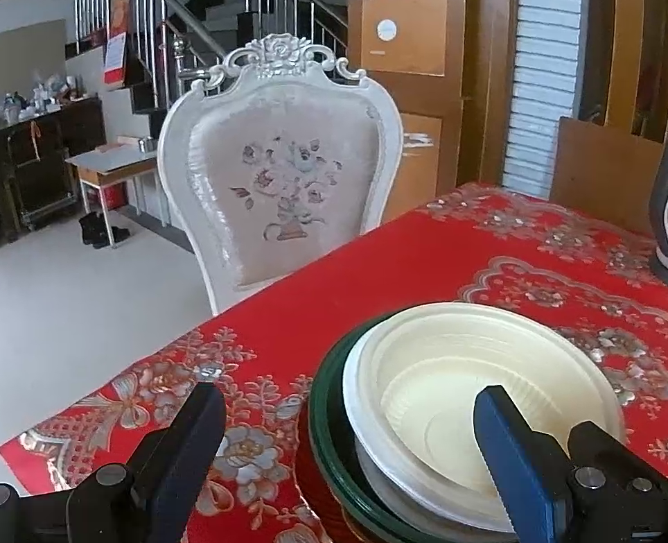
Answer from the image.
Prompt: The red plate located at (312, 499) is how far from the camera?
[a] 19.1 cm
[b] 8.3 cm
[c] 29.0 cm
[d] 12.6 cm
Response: [a] 19.1 cm

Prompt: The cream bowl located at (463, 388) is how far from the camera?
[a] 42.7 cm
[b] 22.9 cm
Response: [b] 22.9 cm

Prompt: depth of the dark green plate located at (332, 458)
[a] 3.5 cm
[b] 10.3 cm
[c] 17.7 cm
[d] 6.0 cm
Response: [c] 17.7 cm

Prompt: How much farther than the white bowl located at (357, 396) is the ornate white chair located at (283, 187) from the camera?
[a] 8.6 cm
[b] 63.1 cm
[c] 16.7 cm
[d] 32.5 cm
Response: [b] 63.1 cm

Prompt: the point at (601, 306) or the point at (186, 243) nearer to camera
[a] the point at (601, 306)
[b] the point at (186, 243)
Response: [a] the point at (601, 306)

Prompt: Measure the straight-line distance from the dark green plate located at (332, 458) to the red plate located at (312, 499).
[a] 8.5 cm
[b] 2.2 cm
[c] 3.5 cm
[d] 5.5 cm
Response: [c] 3.5 cm

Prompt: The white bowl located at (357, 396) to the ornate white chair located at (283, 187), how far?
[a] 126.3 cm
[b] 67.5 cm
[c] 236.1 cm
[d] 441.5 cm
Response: [b] 67.5 cm

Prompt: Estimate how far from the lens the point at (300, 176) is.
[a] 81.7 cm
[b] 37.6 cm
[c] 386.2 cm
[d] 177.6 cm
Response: [a] 81.7 cm

